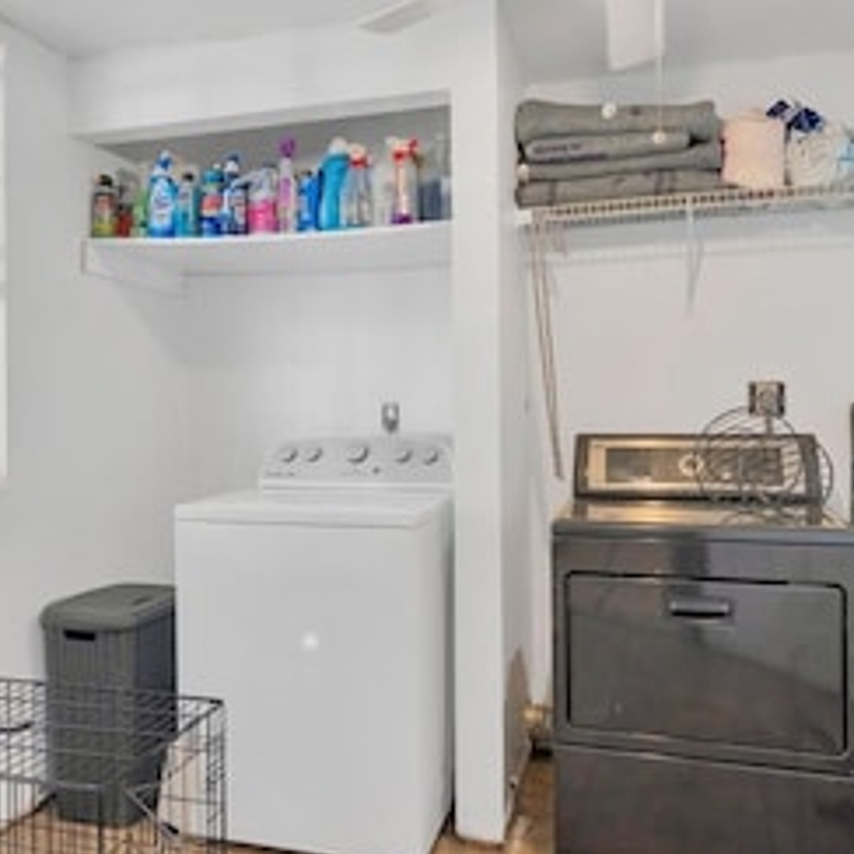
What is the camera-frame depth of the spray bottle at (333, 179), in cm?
267.7
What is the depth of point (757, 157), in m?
2.557
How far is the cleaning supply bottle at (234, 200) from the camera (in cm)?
277.1
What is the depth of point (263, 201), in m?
2.750
